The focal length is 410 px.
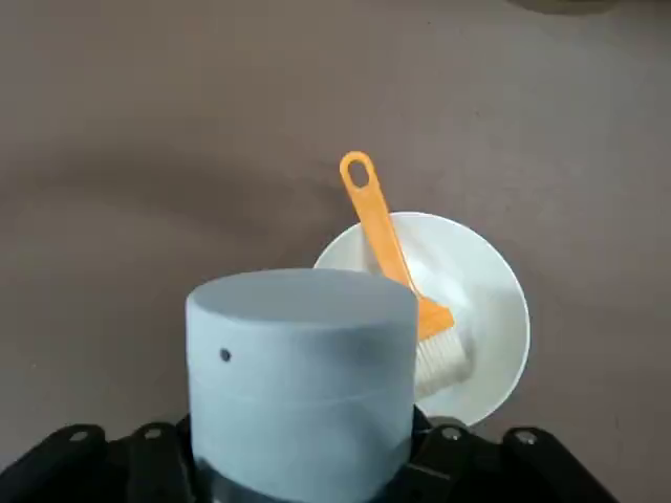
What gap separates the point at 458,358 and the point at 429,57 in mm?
264

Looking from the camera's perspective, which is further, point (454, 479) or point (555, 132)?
point (555, 132)

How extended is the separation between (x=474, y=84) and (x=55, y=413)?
38.1 centimetres

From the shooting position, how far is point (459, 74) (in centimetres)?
34.7

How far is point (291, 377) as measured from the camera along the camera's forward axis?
7.9 cm

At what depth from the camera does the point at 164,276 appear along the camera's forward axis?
0.27 meters

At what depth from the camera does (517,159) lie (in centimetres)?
31.2

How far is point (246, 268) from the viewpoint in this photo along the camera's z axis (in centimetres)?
26.9

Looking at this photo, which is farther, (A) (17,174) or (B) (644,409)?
(A) (17,174)

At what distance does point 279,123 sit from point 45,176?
0.574ft

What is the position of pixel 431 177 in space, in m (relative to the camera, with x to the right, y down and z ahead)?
(0.070, -0.059, 0.303)

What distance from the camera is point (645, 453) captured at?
23.2 cm

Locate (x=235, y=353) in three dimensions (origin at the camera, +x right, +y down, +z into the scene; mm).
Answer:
(-20, 19, 81)

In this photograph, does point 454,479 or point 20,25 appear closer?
point 454,479

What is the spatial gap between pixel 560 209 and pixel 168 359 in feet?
0.94

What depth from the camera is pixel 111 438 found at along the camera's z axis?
0.23 m

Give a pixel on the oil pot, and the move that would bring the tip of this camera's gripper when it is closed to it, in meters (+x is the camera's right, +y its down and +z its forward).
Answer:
[302, 383], offset (0.001, -0.026, -0.077)

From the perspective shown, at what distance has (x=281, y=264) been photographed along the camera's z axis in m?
0.27
